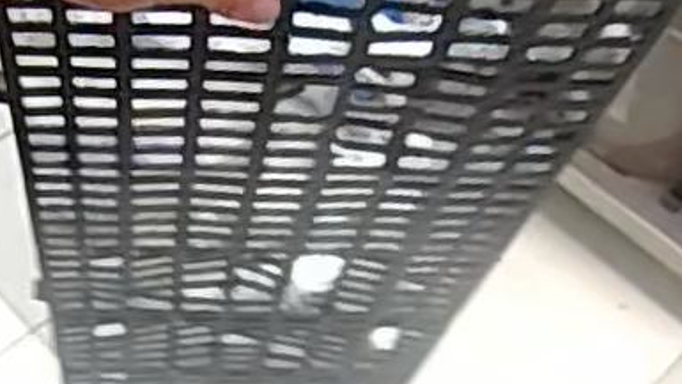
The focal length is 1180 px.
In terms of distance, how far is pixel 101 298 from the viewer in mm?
859

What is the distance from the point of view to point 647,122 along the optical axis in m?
1.66

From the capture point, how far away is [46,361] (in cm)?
155.7

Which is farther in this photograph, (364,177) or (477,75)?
(364,177)

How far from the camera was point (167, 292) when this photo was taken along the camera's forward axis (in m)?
0.85

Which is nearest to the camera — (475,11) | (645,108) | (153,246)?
(475,11)

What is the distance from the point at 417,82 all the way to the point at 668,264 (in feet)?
3.95

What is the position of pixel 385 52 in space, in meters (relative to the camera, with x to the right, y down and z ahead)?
(0.021, -0.066, 0.568)

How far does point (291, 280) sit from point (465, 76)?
29.6 centimetres

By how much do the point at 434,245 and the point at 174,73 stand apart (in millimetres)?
272

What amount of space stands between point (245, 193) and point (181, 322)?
0.23 metres

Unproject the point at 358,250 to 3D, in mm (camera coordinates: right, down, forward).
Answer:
(11, 38, 797)

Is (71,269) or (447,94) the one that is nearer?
(447,94)

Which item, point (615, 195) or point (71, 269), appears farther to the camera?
point (615, 195)

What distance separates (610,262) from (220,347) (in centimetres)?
92.5

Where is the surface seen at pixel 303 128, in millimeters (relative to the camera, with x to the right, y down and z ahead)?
(-20, -34, 633)

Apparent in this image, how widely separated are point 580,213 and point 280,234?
1076 millimetres

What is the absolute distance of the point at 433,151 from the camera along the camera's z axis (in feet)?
2.17

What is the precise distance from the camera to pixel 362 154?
0.66m

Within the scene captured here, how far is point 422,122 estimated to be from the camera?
0.64m

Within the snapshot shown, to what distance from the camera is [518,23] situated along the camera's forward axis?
1.806ft

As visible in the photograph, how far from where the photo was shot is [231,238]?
0.76m

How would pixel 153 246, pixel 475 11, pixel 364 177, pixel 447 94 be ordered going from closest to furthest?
pixel 475 11, pixel 447 94, pixel 364 177, pixel 153 246
